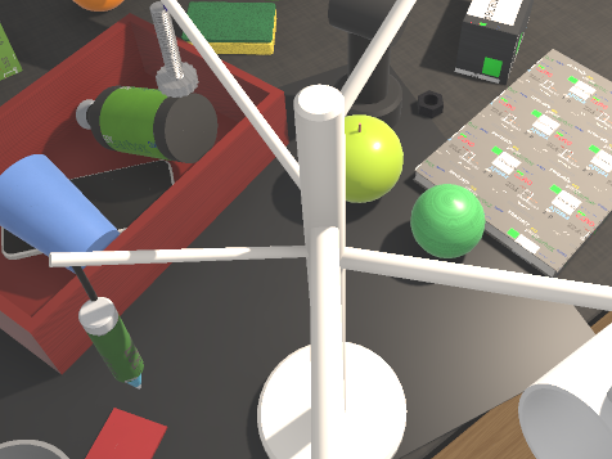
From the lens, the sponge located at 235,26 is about 32.3 inches away.
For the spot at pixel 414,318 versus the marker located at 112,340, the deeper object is the spot at pixel 414,318.
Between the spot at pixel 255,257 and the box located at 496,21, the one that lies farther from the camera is the box located at 496,21.
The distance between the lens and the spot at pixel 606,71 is 31.2 inches.
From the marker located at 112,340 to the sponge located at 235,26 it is 21.2 inches.
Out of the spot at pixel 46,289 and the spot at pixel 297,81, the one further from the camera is the spot at pixel 297,81.
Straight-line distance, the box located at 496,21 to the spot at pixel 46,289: 20.0 inches.
